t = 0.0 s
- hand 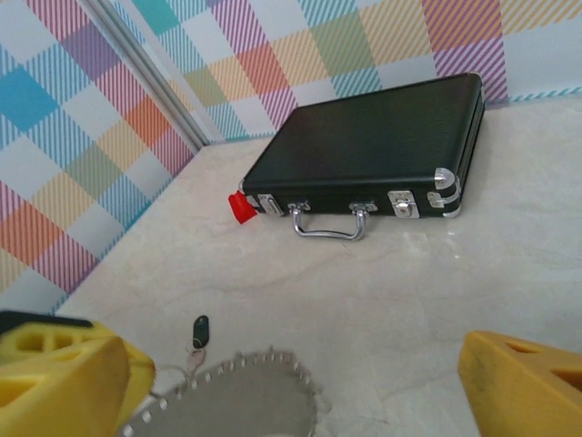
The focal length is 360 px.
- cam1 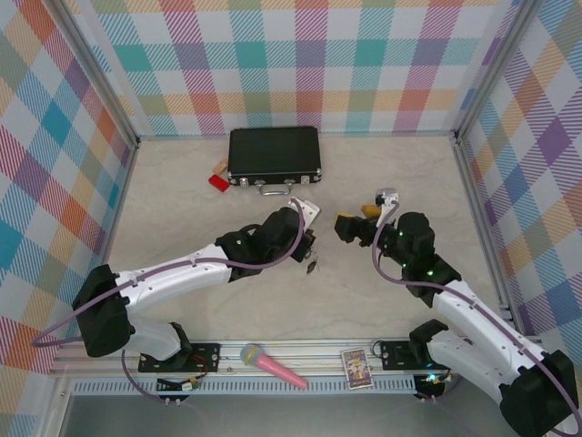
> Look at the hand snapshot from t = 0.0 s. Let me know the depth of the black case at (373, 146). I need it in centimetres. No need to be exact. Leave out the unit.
43
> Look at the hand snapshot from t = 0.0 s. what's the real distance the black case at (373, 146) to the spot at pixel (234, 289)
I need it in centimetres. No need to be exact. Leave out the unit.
25
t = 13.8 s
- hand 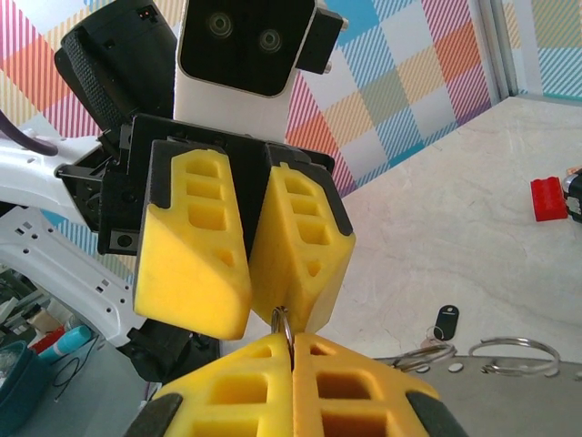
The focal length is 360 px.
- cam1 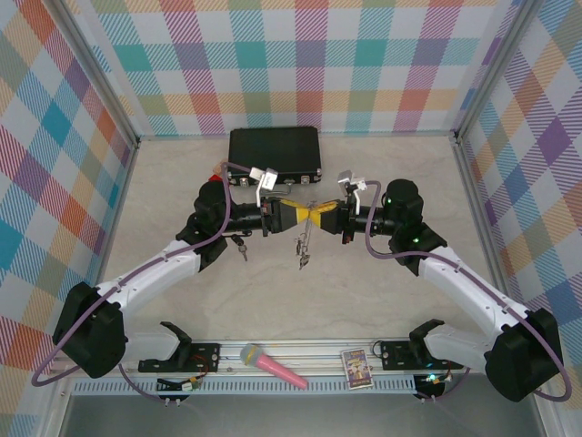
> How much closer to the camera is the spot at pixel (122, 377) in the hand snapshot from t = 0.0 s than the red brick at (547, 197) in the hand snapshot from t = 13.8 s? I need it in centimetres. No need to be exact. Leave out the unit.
36
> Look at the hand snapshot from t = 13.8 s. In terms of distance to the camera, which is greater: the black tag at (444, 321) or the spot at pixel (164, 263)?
black tag at (444, 321)
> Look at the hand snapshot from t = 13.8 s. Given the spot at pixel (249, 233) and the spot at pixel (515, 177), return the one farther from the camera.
spot at pixel (515, 177)
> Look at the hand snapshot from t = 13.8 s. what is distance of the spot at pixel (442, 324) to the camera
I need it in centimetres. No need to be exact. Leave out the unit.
41
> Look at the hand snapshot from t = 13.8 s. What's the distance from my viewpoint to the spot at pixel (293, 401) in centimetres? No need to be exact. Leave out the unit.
6
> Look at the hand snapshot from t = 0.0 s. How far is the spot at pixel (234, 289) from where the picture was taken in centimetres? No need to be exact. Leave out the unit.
47
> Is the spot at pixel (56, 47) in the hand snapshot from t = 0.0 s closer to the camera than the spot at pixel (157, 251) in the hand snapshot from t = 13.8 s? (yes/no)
No.
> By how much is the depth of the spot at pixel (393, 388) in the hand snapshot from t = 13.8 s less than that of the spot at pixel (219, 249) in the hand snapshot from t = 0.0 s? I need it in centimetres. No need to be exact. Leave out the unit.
49
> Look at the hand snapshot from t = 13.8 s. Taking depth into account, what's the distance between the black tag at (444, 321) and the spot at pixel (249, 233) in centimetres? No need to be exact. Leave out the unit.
34
